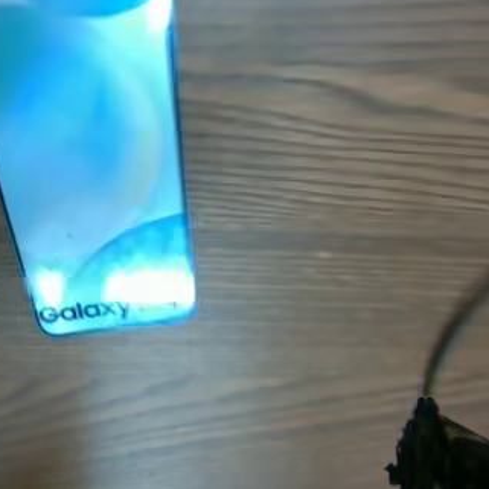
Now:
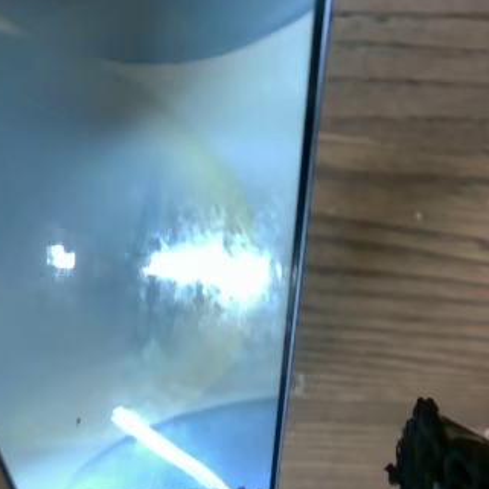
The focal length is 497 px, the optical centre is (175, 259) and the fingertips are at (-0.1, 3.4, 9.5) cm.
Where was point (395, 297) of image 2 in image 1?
[239, 151]
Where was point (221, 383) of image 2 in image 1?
[148, 204]
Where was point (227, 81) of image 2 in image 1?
[130, 26]
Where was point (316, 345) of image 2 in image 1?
[203, 187]
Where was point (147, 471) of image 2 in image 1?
[111, 281]
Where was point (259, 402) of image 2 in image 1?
[172, 218]
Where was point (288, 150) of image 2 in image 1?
[163, 63]
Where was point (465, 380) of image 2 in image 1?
[297, 211]
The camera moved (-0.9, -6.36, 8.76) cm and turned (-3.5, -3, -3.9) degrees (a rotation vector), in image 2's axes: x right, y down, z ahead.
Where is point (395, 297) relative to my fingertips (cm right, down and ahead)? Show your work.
Same point in image 1: (239, 151)
Lens distortion: small
With the camera's turn undone = (239, 151) rotated by (3.5, 3, 3.9) degrees = (275, 123)
Shift in y = 123 - 297 = -174 px
Pixels from centre = 123 - 259 = -136 px
Depth = (focal length * move down - pixels from centre * move ahead) / shift = (497 * (-6.36) - (-136) * 8.76) / (-174) = (-3160.92 - (-1191.36)) / (-174) = -1969.56 / (-174) = 11.3 cm
Right of the camera = (x - centre x) * depth / focal length = (395 - 175) * 11.3 / 497 = 5.0 cm
Down from the camera = (y - centre y) * depth / focal length = (297 - 259) * 11.3 / 497 = 0.9 cm
From the fingertips = (right, down, depth) - fingertips = (5.0, 0.9, 11.3) - (-0.1, 3.4, 9.5) = (5.1, -2.5, 1.8) cm
Would closing now pinch that exact spot? no
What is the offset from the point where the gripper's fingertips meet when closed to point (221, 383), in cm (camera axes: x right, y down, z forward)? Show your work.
Same point in image 1: (148, 204)
Lens distortion: small
With the camera's turn undone = (148, 204) rotated by (3.5, 3, 3.9) degrees = (179, 172)
Shift in y = 172 - 383 = -211 px
Pixels from centre = 172 - 259 = -87 px
Depth = (focal length * move down - pixels from centre * move ahead) / shift = (497 * (-6.36) - (-87) * 8.76) / (-211) = (-3160.92 - (-762.12)) / (-211) = -2398.8 / (-211) = 11.4 cm
Right of the camera = (x - centre x) * depth / focal length = (221 - 175) * 11.4 / 497 = 1.1 cm
Down from the camera = (y - centre y) * depth / focal length = (383 - 259) * 11.4 / 497 = 2.8 cm
From the fingertips = (right, down, depth) - fingertips = (1.1, 2.8, 11.4) - (-0.1, 3.4, 9.5) = (1.2, -0.6, 1.9) cm
Would closing now pinch that exact spot? no
